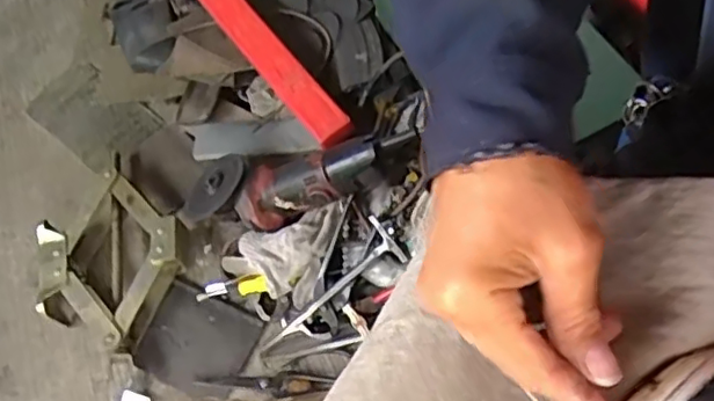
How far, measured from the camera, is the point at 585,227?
284 millimetres

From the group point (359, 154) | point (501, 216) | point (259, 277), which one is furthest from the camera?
point (259, 277)

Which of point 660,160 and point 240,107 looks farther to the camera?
point 240,107

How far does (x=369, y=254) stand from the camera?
2.520 ft

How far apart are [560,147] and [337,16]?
59.6 cm

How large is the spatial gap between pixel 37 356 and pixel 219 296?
228mm

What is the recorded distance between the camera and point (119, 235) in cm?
83.9

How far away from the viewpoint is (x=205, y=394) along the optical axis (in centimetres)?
77.2

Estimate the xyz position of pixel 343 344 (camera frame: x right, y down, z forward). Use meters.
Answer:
(-0.015, 0.159, 0.773)

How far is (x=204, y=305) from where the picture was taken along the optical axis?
2.702 ft

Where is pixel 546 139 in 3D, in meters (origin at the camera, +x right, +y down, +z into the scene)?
(0.080, -0.026, 0.295)

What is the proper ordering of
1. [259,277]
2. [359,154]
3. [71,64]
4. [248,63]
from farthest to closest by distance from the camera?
1. [71,64]
2. [248,63]
3. [259,277]
4. [359,154]

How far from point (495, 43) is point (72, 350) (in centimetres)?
69.8

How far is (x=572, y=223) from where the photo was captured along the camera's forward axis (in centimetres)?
28.3

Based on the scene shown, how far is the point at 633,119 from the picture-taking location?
0.50 metres

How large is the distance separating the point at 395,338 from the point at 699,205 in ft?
0.53

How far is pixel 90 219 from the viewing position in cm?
83.7

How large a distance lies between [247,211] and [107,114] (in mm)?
278

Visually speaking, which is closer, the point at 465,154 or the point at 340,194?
the point at 465,154

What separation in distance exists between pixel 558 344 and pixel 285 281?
1.657ft

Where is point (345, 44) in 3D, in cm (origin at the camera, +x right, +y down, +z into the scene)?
(-1.3, -18.6, 83.9)

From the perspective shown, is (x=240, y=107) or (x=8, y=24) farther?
(x=8, y=24)

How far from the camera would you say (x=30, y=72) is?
3.221 ft
